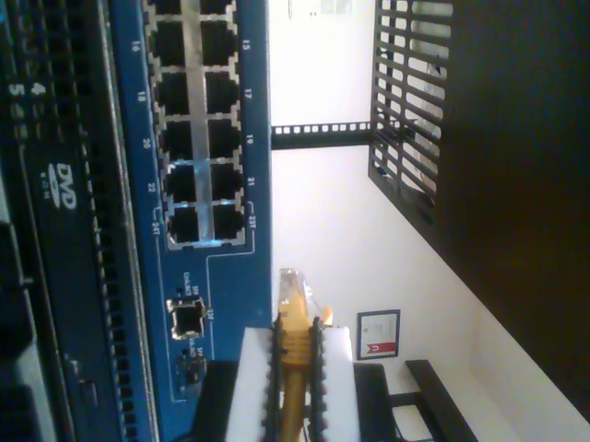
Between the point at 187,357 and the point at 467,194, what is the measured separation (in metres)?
0.258

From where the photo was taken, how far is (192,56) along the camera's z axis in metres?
0.163

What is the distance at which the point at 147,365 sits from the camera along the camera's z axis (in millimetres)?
193

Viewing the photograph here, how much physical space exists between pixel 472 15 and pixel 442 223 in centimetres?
15.6

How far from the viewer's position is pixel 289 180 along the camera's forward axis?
3.388m

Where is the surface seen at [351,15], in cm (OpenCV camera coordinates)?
(19.9, -81.4, 225.0)

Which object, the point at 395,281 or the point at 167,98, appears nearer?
the point at 167,98

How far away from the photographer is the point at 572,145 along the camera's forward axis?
0.911 ft

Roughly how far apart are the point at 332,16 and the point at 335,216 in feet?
5.982

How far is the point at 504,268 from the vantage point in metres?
0.351

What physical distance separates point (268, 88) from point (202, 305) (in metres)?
0.077

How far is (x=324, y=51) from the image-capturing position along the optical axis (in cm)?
230.1

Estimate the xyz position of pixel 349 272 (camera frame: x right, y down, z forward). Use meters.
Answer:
(0.365, 0.404, 4.264)

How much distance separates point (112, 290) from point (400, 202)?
1.326 ft

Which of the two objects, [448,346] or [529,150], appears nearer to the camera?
[529,150]

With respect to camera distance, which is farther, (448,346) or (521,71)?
(448,346)

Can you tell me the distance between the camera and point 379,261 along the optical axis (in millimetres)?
4242

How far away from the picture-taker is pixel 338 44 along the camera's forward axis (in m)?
2.302

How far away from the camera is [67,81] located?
150 millimetres

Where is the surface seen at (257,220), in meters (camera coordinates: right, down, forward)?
(-0.015, 0.000, 0.186)

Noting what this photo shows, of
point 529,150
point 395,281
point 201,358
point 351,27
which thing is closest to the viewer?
point 201,358

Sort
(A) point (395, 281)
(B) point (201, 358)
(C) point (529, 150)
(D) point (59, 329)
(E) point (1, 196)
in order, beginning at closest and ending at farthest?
1. (E) point (1, 196)
2. (D) point (59, 329)
3. (B) point (201, 358)
4. (C) point (529, 150)
5. (A) point (395, 281)

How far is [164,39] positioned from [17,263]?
7.8 cm
